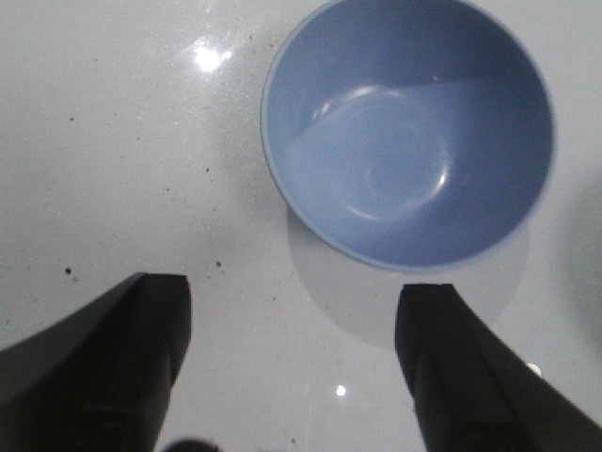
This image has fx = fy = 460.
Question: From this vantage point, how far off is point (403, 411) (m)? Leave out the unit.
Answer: 0.236

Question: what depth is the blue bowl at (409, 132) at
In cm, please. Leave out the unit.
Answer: 26.3

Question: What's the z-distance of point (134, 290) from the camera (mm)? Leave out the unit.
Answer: 104

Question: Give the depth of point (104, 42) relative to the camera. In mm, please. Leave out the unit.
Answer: 271

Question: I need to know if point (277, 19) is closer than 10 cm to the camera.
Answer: No.

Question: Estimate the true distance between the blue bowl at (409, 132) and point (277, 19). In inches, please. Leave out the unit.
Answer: 4.1

